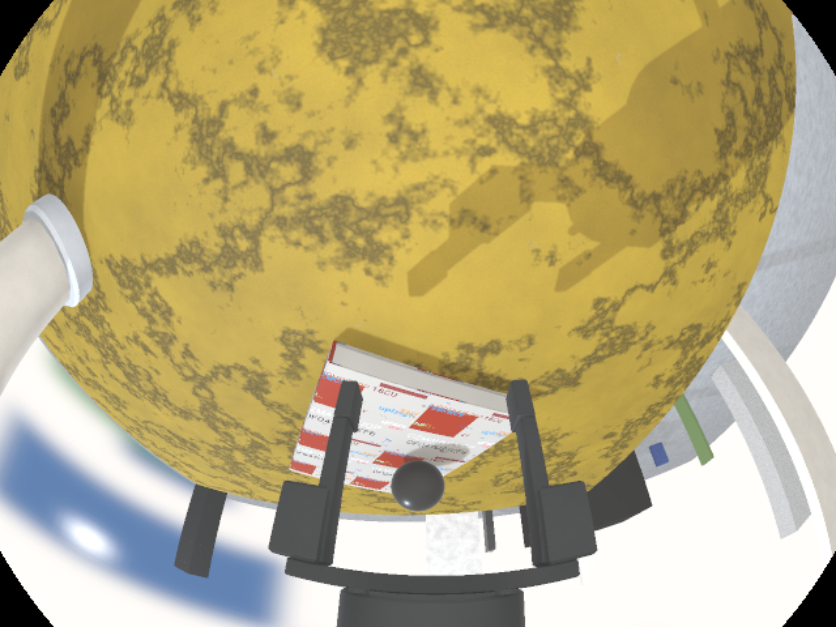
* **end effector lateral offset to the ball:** 7 mm to the left
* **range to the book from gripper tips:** 72 mm
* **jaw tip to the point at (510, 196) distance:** 83 mm
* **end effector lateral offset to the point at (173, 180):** 120 mm to the left
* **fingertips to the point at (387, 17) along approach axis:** 40 mm
